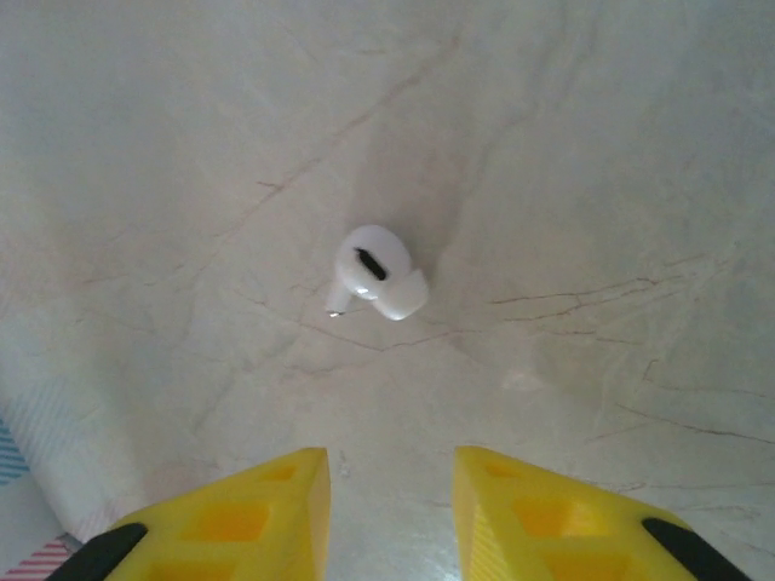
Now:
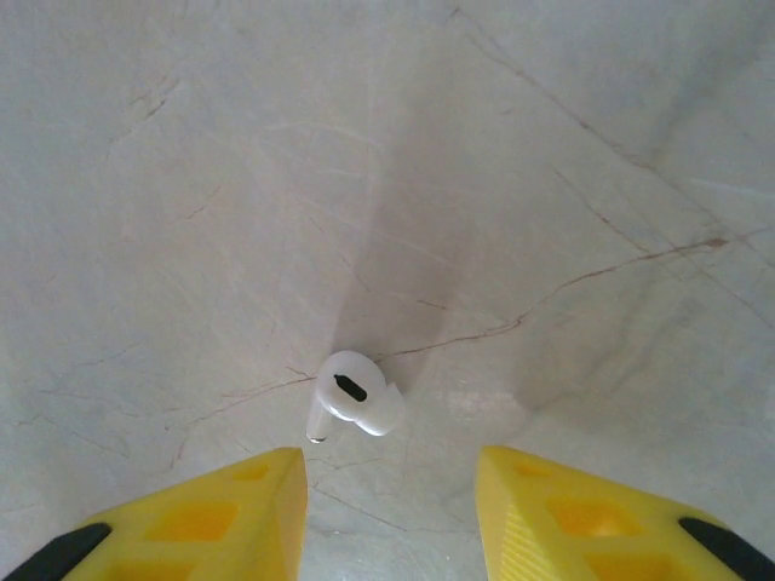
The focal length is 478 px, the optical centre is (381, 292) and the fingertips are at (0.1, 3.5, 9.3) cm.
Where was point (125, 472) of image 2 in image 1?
[154, 351]
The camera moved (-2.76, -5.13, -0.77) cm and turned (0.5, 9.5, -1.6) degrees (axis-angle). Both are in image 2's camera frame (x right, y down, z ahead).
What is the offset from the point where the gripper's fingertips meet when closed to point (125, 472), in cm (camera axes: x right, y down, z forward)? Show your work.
Same point in image 1: (154, 351)
Lens distortion: small
Without the rotation = (154, 351) rotated by (-0.5, -9.5, 1.6) degrees = (45, 353)
Disparity in y = 353 - 472 = -119 px
Pixels from centre = 353 - 292 = 61 px
Depth = (focal length × move down - pixels from centre × move ahead) / disparity = (478 × (-5.13) - 61 × (-0.77)) / (-119) = (-2452.14 - (-46.97)) / (-119) = -2405.17 / (-119) = 20.2 cm
Right of the camera ≈ -11.0 cm
Down from the camera ≈ 7.7 cm
From the fingertips = (right, down, depth) - fingertips = (-11.0, 7.7, 20.2) - (0.1, 3.5, 9.3) = (-11.1, 4.2, 10.9) cm
Between the fingers? no
